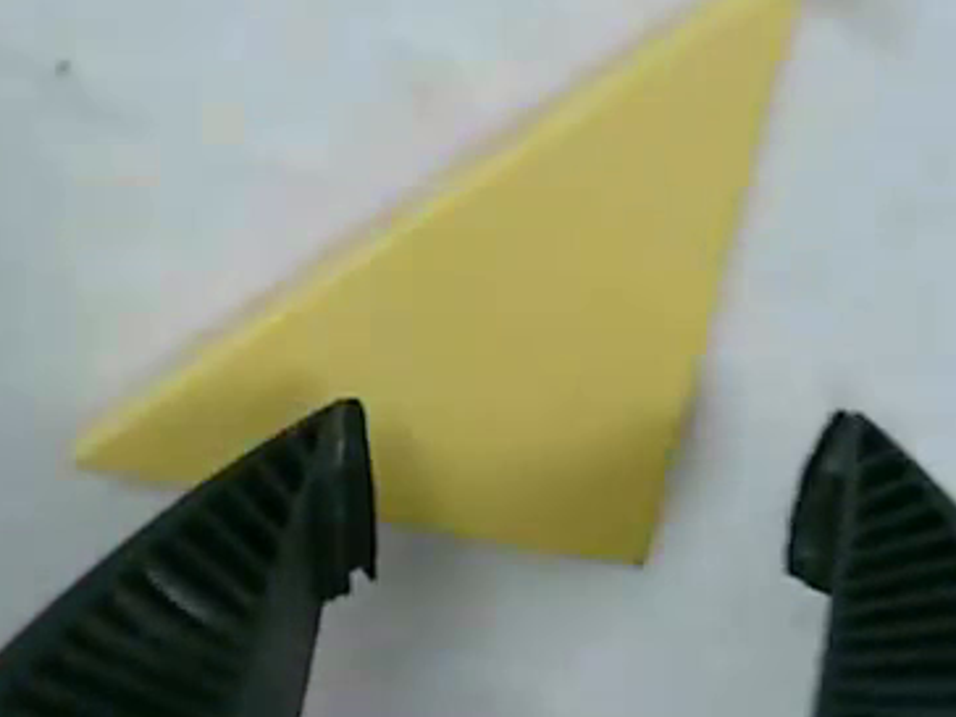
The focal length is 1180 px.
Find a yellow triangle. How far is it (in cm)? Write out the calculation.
Pixel: (516, 326)
Edges: (431, 199), (653, 521)
Apparent span = sqrt((653 - 431)^2 + (521 - 199)^2) = 391 px
True span: about 4.6 cm
Distance from the camera = focal length * true span / apparent span = 1180 * 4.6 / 391 = 13.9 cm
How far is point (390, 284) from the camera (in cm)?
13.5
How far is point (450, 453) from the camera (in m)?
0.14
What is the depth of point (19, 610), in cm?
15.3
